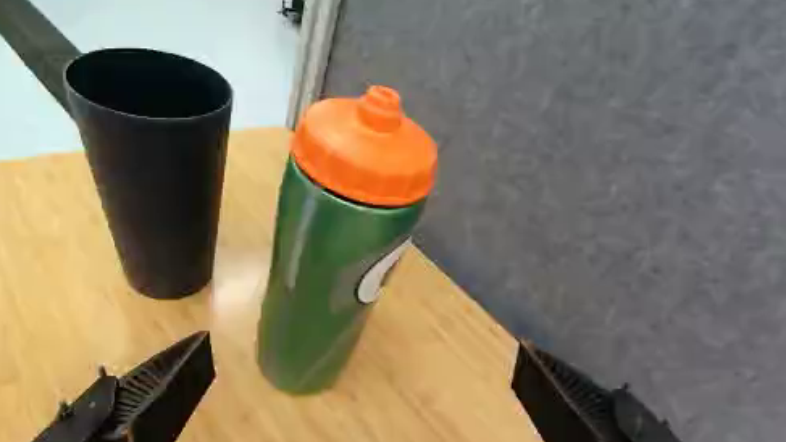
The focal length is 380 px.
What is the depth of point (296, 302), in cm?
22.2
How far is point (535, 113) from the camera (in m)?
0.343
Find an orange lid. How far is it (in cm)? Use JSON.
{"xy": [363, 149], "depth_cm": 16.5}
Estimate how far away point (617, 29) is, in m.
0.282
